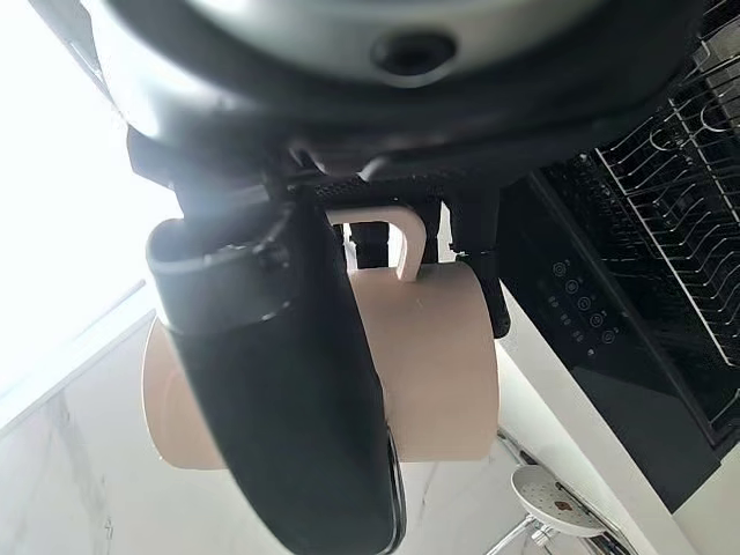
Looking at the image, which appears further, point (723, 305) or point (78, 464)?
point (78, 464)

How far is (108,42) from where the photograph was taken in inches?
1.59

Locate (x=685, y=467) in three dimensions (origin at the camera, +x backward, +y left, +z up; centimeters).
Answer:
(-39.8, -36.9, -20.7)

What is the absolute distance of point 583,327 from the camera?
377 mm

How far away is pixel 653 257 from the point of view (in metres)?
0.382

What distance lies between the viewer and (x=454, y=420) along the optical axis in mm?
109

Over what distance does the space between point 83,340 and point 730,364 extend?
107.3 cm

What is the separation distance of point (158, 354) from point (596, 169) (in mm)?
428

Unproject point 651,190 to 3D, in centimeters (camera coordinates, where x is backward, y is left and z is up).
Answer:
(-37.5, -30.7, 10.8)

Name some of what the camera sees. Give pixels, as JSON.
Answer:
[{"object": "handle", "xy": [413, 241]}]

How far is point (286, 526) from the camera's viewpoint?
0.069m

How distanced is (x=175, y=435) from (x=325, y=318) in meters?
0.092

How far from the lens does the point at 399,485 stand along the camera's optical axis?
3.71 inches

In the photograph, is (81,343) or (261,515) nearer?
(261,515)

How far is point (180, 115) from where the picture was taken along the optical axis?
0.045 m

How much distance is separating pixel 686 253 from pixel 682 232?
0.078 feet

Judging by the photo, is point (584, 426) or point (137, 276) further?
point (137, 276)

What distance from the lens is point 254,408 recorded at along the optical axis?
61 millimetres
